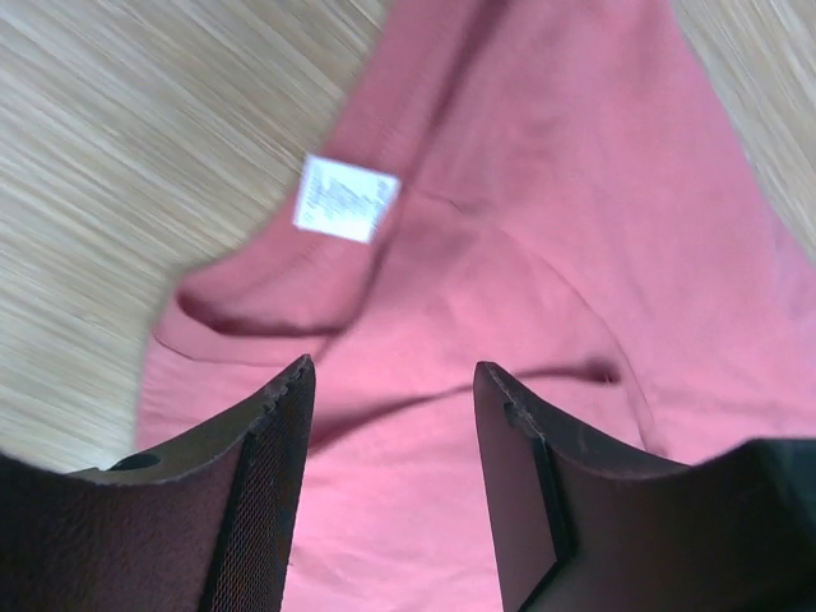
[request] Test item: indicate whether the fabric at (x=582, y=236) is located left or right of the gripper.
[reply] From what I can see, right.
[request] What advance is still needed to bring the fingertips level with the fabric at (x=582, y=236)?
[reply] 78 millimetres from the fingertips.
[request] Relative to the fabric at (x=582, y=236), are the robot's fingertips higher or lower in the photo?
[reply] The robot's fingertips are lower in the photo.
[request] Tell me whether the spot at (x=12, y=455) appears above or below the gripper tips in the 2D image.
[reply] The spot at (x=12, y=455) appears below the gripper tips in the 2D image.
